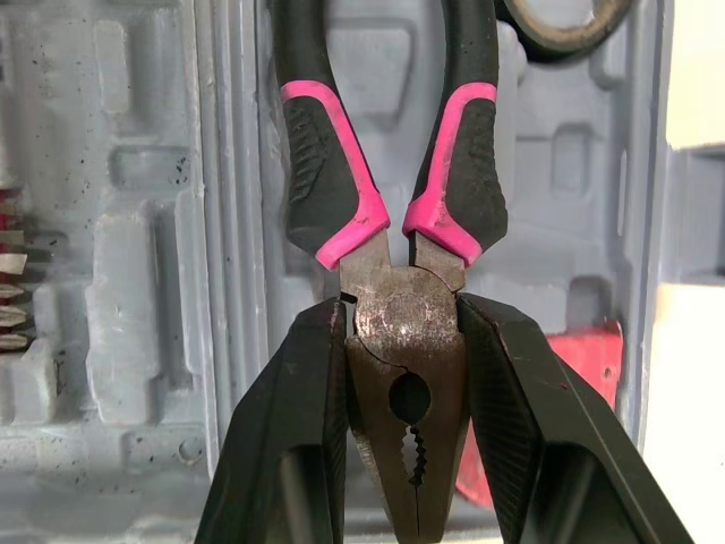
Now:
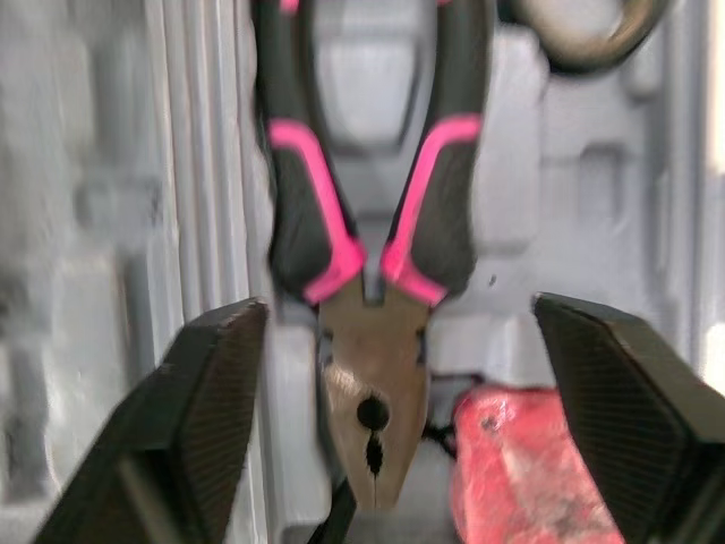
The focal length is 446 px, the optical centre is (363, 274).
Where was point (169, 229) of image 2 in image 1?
[195, 187]
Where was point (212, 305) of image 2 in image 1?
[231, 254]
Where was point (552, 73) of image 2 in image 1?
[531, 60]
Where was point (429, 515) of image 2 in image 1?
hidden
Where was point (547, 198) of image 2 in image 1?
[523, 171]
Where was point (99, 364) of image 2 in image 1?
[132, 304]
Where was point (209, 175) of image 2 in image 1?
[230, 142]
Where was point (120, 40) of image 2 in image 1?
[153, 21]
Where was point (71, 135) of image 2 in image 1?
[109, 104]
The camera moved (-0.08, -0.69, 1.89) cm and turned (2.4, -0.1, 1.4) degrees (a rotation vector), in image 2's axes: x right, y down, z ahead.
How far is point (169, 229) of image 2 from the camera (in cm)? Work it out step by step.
Same point in image 1: (195, 187)
Lens distortion: small
Without the rotation = (195, 187) rotated by (-2.4, 0.1, -1.4) degrees = (195, 210)
Parallax in x = 195 − 169 = 26 px
Pixels from centre = 195 − 363 = -168 px
Depth = (focal length × move right − pixels from centre × move ahead) ÷ parallax = (446 × (-0.08) − (-168) × 1.89) ÷ 26 = (-35.68 − (-317.52)) ÷ 26 = 281.84 ÷ 26 = 10.8 cm
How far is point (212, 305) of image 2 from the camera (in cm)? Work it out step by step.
Same point in image 1: (231, 254)
Lens distortion: small
Without the rotation = (231, 254) rotated by (-2.4, 0.1, -1.4) degrees = (232, 276)
Parallax in y = 276 − 305 = -29 px
Pixels from centre = 276 − 274 = 2 px
Depth = (focal length × move down − pixels from centre × move ahead) ÷ parallax = (446 × (-0.69) − 2 × 1.89) ÷ (-29) = (-307.74 − 3.78) ÷ (-29) = -311.52 ÷ (-29) = 10.7 cm
